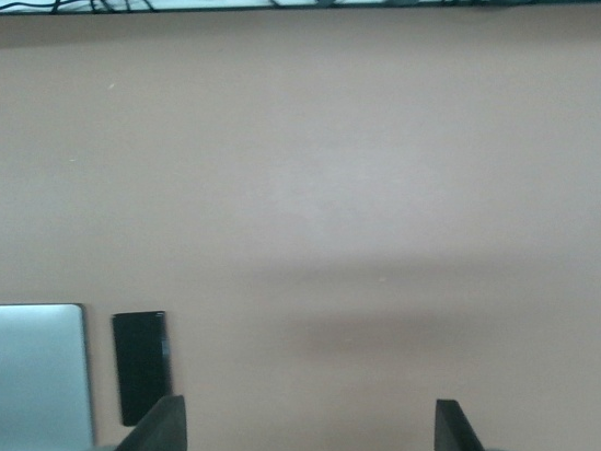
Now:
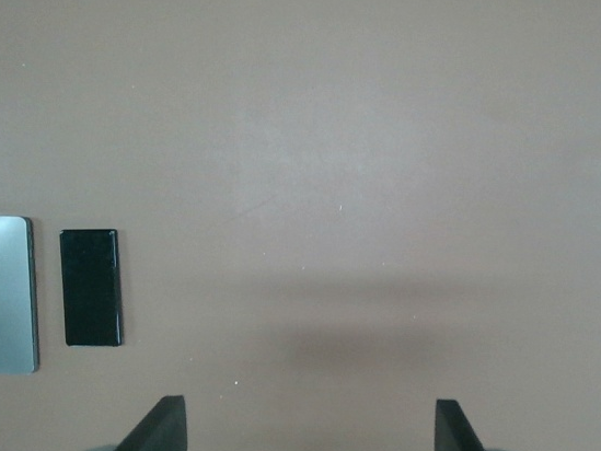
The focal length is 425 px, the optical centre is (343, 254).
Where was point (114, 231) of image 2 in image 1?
[163, 313]
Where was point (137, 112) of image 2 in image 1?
[180, 197]
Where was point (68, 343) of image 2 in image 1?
[123, 424]
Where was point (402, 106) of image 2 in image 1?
[440, 178]
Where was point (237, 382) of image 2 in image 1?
out of view
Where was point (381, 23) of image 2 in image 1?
[415, 98]
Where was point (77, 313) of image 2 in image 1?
[130, 394]
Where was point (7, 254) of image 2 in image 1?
[61, 338]
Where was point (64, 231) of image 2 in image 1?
[115, 315]
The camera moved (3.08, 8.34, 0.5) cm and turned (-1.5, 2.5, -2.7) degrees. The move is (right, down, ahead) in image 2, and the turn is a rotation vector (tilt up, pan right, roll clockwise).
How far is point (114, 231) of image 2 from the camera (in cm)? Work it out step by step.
In image 1: (163, 313)
Lens distortion: small
With the camera's turn undone = (163, 313) rotated by (1.5, -2.5, 2.7) degrees = (139, 294)
Disparity in y = 294 - 231 = 63 px
Pixels from centre = 294 - 254 = 40 px
Depth = (focal length * move down - pixels from centre * move ahead) / disparity = (425 * 8.34 - 40 * 0.5) / 63 = (3544.5 - 20) / 63 = 3524.5 / 63 = 55.9 cm
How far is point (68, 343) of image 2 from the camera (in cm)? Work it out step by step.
In image 1: (123, 424)
Lens distortion: small
With the camera's turn undone = (123, 424) rotated by (1.5, -2.5, 2.7) degrees = (94, 404)
Disparity in y = 404 - 343 = 61 px
Pixels from centre = 404 - 254 = 150 px
Depth = (focal length * move down - pixels from centre * move ahead) / disparity = (425 * 8.34 - 150 * 0.5) / 61 = (3544.5 - 75) / 61 = 3469.5 / 61 = 56.9 cm
